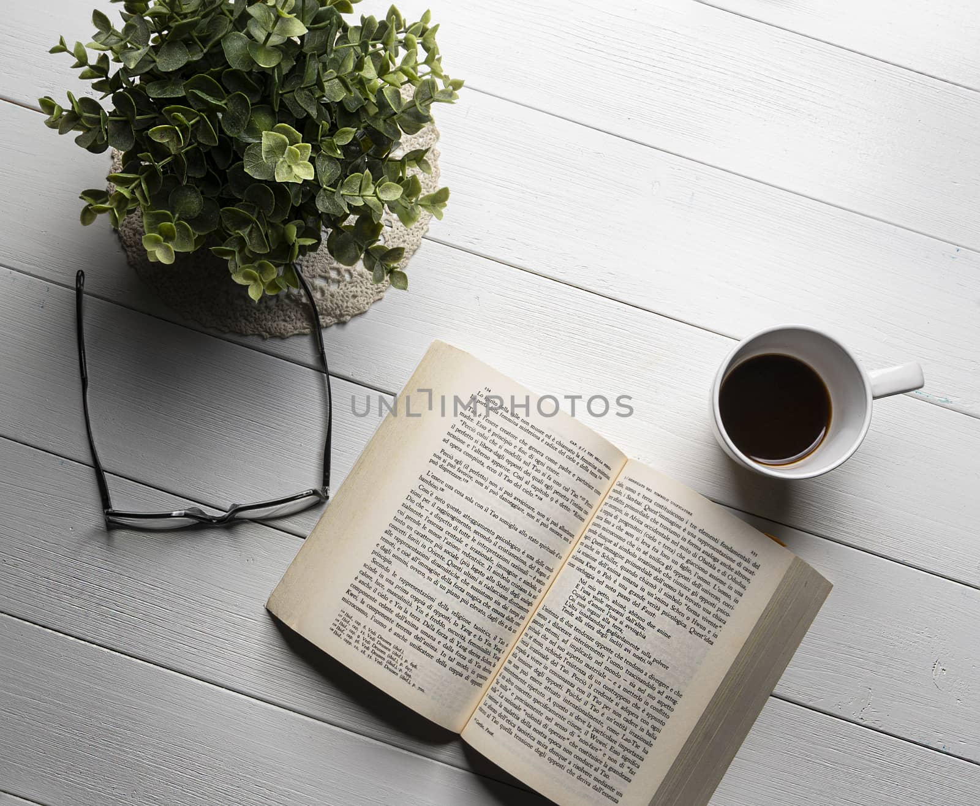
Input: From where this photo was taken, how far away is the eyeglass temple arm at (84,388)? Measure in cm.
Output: 57.0 centimeters
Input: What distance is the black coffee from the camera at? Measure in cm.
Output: 56.1 centimeters
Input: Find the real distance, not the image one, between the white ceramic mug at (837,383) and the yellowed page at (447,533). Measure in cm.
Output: 22.5 centimeters
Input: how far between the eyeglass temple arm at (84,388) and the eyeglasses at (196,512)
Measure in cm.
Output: 9.2 centimeters
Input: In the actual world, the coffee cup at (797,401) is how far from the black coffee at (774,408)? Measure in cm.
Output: 1.3 centimeters
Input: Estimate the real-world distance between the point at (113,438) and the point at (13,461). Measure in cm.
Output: 5.8 centimeters
